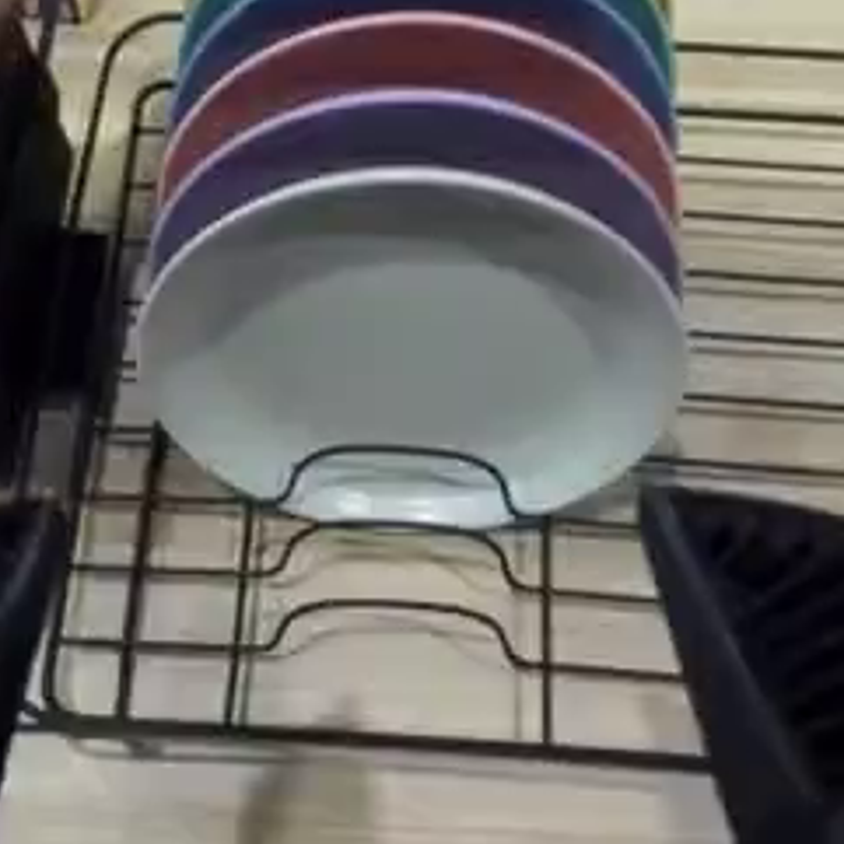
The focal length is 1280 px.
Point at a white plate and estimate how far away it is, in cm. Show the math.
Pixel: (407, 309)
Opposite edges: (138, 332), (683, 359)
Apparent size = sqrt((683 - 138)^2 + (359 - 332)^2) = 546 px
Actual size ≈ 17.3 cm
Depth = focal length * actual size / apparent size = 1280 * 17.3 / 546 = 40.6 cm
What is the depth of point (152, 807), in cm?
44.5
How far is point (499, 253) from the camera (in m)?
0.391
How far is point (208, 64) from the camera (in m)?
0.406
